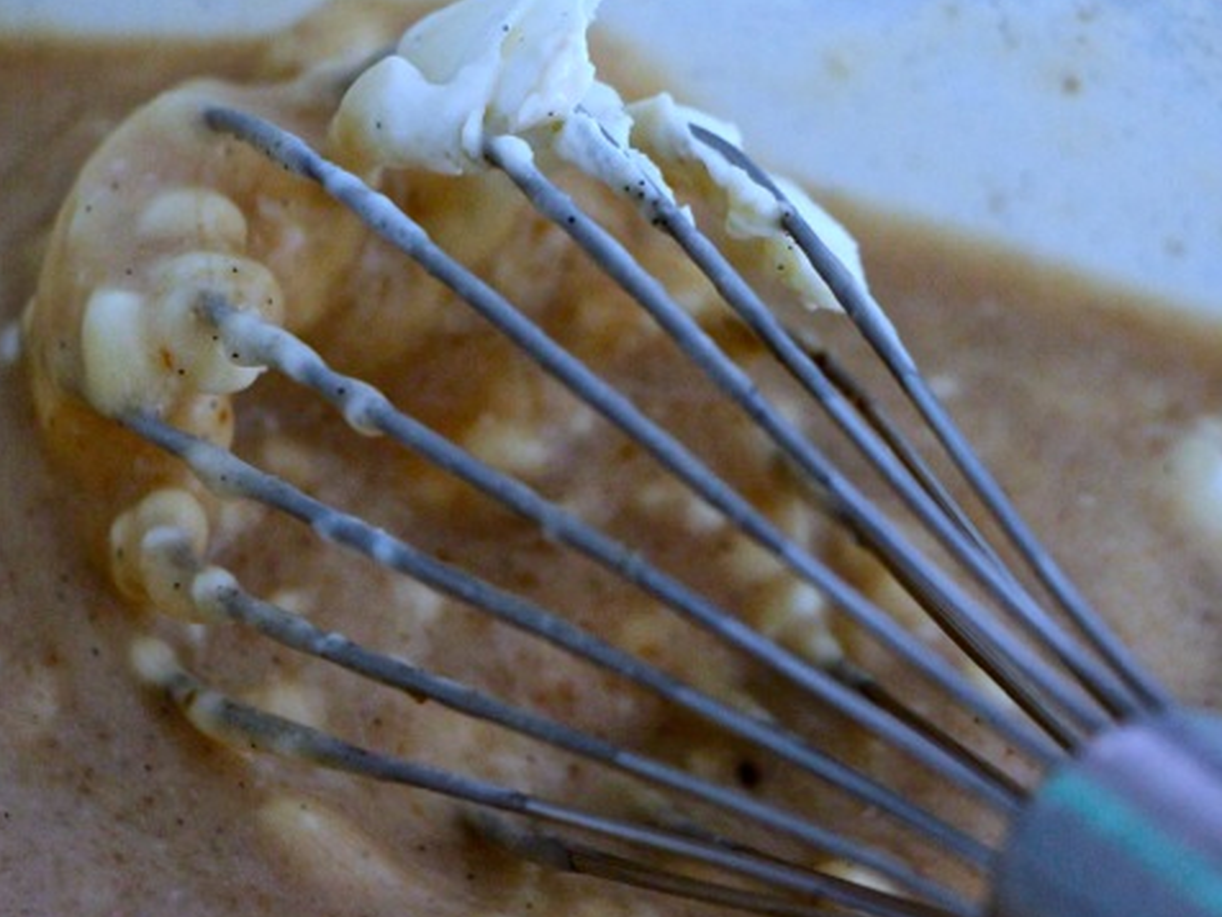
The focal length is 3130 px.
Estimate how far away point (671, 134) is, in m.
0.321
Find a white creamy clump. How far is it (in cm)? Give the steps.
Pixel: (560, 116)
Edges: (396, 50), (858, 250)
Apparent size = √((858 - 396)² + (250 - 50)²) = 503 px
Physical size ≈ 5.0 cm
Distance = focal length × physical size / apparent size = 3130 × 5.0 / 503 = 31.1 cm
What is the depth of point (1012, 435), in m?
0.354
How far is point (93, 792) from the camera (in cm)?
30.7
